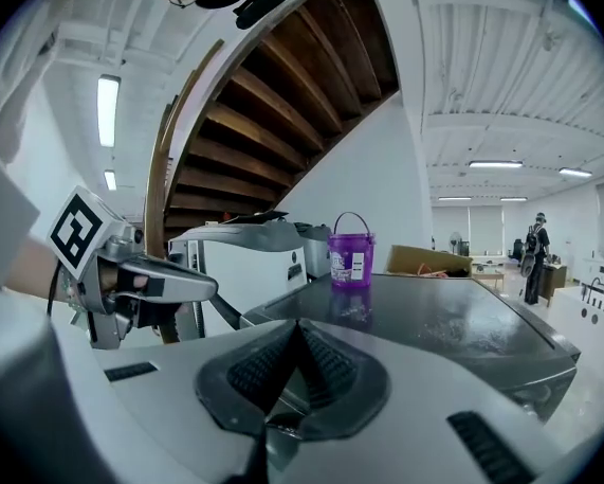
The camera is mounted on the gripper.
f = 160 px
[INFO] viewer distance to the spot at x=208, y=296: 17 cm
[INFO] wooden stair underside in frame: 1
